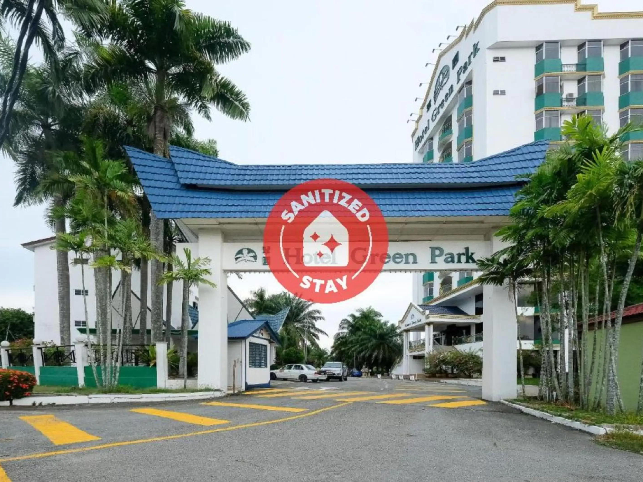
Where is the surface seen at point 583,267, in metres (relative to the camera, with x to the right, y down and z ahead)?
(5.87, 0.60, 13.38)

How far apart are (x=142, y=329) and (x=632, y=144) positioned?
39509 millimetres

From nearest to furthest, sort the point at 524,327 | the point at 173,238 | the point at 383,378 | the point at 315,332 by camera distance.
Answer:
the point at 173,238
the point at 524,327
the point at 383,378
the point at 315,332

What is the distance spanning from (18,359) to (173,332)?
362 inches

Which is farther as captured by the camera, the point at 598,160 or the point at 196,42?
the point at 196,42

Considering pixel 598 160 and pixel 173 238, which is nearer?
pixel 598 160

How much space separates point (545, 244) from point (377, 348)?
179 ft

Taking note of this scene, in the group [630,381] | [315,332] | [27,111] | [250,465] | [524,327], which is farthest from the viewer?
[315,332]

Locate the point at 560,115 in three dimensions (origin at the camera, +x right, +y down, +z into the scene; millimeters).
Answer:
(19616, -10255, 48877)

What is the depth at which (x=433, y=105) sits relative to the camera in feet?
214

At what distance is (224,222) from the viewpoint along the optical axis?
1760cm

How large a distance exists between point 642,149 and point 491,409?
131 feet

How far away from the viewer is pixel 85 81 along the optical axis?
23.5m

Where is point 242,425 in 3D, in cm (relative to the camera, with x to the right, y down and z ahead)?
(-142, 332, 1074)

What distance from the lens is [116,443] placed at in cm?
858

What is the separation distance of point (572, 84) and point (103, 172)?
142 ft

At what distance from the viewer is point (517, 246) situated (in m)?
14.7

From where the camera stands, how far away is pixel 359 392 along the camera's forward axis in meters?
23.1

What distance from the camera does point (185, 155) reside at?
60.0 ft

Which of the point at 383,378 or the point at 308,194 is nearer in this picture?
the point at 308,194

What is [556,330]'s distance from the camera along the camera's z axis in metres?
29.8

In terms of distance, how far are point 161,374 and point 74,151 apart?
12.6 m

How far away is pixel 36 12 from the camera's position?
8.51 meters
